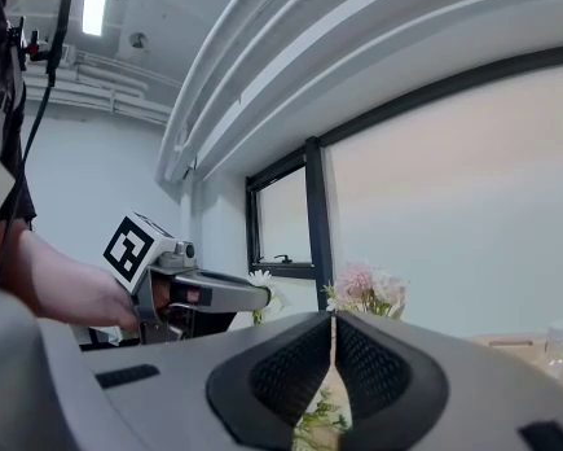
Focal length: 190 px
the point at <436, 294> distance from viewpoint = 70.2 cm
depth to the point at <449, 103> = 61.8 cm
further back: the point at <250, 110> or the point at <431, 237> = The point at <250, 110>
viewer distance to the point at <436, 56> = 48.3 cm
